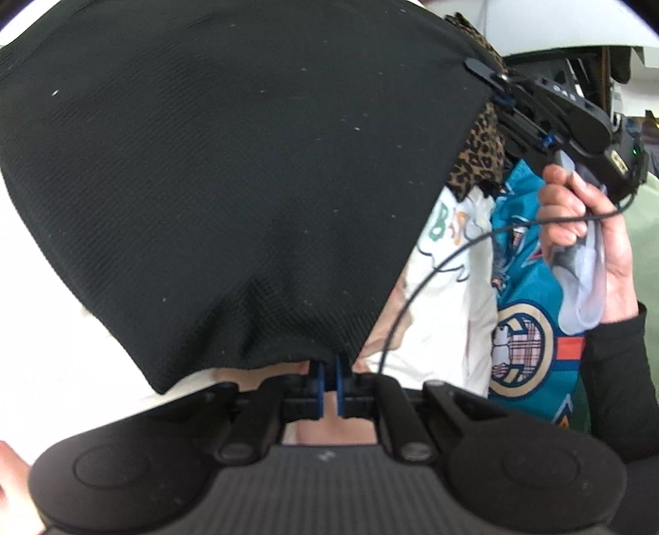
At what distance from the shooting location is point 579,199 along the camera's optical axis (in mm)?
187

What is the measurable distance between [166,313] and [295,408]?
7.4 centimetres

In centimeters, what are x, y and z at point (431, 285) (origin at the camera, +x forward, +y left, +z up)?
(33.4, -12.0, 0.5)

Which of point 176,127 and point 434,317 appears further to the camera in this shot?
point 434,317

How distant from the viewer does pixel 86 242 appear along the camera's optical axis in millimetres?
105

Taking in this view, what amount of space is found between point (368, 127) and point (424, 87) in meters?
0.073

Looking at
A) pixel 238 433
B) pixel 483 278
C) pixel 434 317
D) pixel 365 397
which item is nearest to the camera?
pixel 238 433

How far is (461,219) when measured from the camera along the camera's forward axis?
1.256 ft

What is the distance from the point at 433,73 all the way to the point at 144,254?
0.777ft

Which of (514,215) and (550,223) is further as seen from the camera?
(514,215)

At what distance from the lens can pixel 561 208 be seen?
0.193 m

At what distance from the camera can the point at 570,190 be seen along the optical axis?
19.3 centimetres

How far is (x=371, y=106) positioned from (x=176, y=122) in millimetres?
115

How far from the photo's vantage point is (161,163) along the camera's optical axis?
0.382 ft

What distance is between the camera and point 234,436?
0.064 meters

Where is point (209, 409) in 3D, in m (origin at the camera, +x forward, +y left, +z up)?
(0.077, 0.033, -0.034)

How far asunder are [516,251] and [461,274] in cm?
24.0

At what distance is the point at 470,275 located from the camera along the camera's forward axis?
1.363 feet

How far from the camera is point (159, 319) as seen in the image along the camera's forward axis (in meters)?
0.122

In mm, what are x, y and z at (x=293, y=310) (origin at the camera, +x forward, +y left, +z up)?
(144, 16, -10)

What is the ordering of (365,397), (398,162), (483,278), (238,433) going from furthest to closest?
(483,278), (398,162), (365,397), (238,433)

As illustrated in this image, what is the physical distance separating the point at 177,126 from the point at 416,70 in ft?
0.572
